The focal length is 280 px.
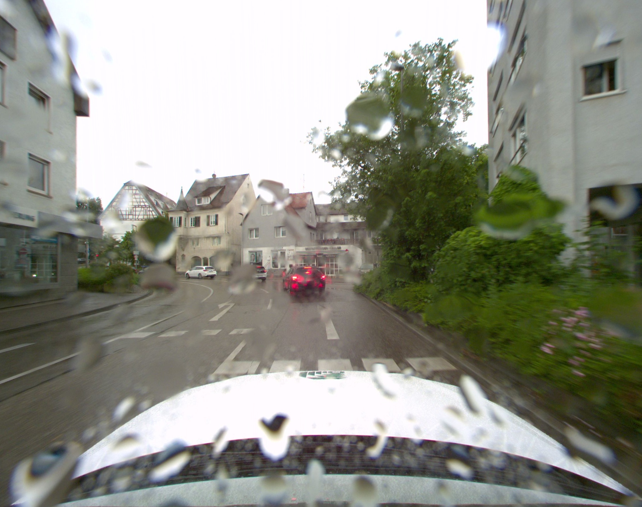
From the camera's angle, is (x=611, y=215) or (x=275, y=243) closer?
(x=611, y=215)

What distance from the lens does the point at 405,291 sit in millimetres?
7878

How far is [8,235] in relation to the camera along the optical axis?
10394mm

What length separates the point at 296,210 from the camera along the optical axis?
129ft

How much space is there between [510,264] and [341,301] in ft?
23.5

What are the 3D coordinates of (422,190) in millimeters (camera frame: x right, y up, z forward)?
(2781, 1693, 7786)

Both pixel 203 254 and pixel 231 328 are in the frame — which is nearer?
pixel 231 328

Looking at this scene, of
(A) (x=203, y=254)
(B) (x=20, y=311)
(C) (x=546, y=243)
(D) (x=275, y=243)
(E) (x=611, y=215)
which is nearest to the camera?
(C) (x=546, y=243)

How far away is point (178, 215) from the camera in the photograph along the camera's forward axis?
39.8 metres

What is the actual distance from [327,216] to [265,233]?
12091 mm

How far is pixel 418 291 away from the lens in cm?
740

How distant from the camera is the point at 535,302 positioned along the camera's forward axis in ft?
11.6

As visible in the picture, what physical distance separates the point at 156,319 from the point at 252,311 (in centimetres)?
289

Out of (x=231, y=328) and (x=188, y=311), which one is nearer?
(x=231, y=328)

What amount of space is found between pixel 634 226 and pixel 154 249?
55.1m

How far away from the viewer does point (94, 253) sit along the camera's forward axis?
2567 centimetres

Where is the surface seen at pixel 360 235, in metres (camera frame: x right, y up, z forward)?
(5.96, 2.70, 42.41)

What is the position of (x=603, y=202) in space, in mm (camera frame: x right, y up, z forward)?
(8277, 1468, 8375)

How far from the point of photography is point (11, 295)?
1006 centimetres

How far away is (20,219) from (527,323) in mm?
14850

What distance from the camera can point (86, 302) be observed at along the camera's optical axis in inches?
468

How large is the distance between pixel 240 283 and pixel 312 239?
1906 cm

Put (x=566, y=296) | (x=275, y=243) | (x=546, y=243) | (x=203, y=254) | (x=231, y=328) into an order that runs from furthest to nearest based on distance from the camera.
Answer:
(x=203, y=254)
(x=275, y=243)
(x=231, y=328)
(x=546, y=243)
(x=566, y=296)
